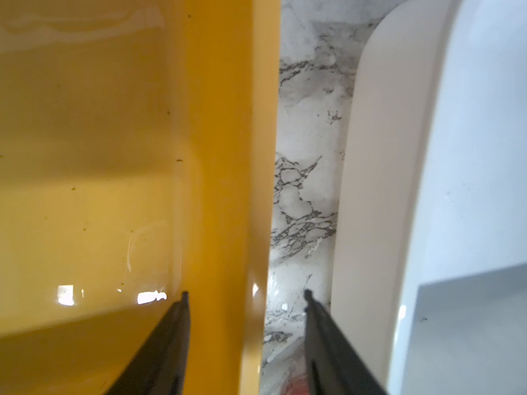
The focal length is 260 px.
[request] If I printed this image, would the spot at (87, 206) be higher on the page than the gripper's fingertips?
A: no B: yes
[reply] B
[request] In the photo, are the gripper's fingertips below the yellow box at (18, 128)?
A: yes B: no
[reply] A
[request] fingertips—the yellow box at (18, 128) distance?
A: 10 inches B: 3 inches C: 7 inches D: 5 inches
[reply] D
